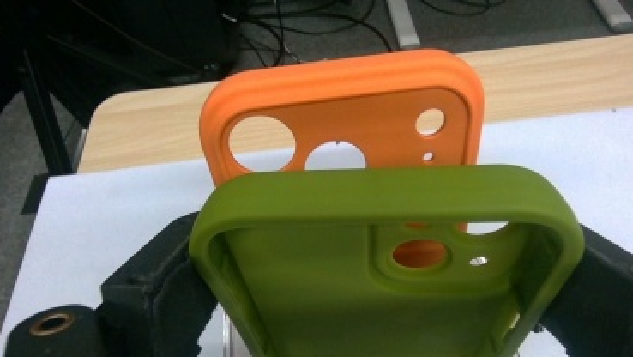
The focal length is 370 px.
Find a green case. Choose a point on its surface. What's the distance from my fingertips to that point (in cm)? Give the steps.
Where the fingertips would meet: at (369, 230), depth ≈ 11.4 cm
Green case: at (385, 304), depth ≈ 9.3 cm
Ahead = object depth - fingertip depth = 9.3 - 11.4 = -2.1 cm
Right of the fingertips ≈ 0.2 cm
Down from the fingertips ≈ 1.7 cm
Distance = √(ahead² + right² + down²) = √((-2.1)² + 0.2² + 1.7²) = 2.7 cm
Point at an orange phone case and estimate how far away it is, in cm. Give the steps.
Position in the image: (354, 100)
Opposite edges: (201, 125), (483, 104)
Apparent size = √((483 - 201)² + (125 - 104)²) = 283 px
Real size ≈ 7.0 cm
Depth = focal length · real size / apparent size = 370 · 7.0 / 283 = 9.2 cm
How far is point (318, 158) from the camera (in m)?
0.26
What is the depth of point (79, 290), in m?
0.22
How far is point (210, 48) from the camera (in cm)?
117.8
